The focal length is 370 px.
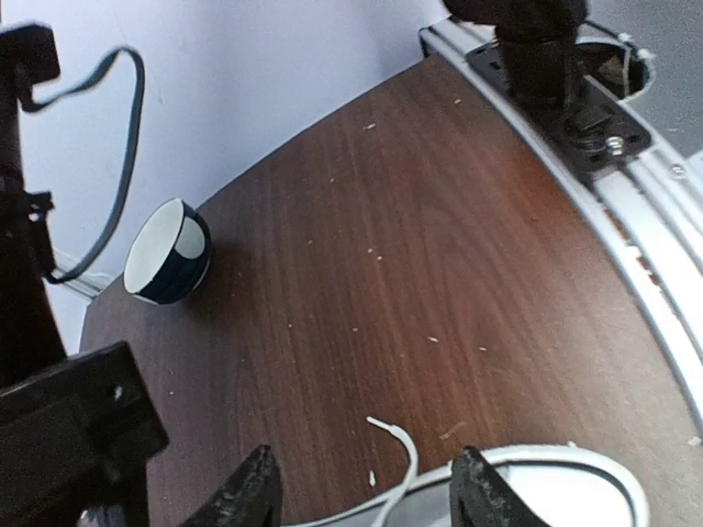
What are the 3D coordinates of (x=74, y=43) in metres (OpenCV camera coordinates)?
(-0.343, -0.276, 0.289)

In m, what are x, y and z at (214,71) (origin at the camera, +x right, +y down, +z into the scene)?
(-0.179, -0.248, 0.382)

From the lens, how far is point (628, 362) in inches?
6.23

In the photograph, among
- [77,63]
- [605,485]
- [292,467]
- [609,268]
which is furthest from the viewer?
[77,63]

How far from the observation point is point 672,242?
0.166 meters

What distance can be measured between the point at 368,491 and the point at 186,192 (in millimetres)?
494

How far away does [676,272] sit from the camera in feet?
0.524

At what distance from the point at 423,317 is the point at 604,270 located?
0.118 metres

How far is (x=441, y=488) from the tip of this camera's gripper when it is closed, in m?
0.088

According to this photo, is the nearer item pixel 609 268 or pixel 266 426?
pixel 609 268

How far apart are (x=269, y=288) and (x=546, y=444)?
0.812ft

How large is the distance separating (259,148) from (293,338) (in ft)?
1.053

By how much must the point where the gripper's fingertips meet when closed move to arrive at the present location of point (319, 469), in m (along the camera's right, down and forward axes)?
(-0.029, 0.076, 0.127)

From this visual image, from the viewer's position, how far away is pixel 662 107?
197 millimetres

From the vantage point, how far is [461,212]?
25.3cm

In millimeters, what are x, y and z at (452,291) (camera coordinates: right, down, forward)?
(58, 11, 232)

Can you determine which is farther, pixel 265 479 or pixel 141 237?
pixel 141 237

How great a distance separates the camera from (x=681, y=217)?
0.166 metres

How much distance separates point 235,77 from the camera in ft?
1.294

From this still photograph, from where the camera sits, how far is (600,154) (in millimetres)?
205

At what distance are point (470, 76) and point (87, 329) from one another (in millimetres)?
684

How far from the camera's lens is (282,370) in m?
0.271

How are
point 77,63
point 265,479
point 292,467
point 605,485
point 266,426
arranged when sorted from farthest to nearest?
point 77,63 > point 266,426 > point 292,467 > point 605,485 > point 265,479

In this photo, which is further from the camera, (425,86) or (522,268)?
(425,86)

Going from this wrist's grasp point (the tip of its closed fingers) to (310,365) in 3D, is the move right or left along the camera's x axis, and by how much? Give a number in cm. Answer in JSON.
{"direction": "left", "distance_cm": 3.8}

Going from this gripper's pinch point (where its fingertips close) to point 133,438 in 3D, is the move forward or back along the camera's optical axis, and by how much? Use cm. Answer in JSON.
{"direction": "back", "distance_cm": 2.6}

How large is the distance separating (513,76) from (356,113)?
7.18 inches
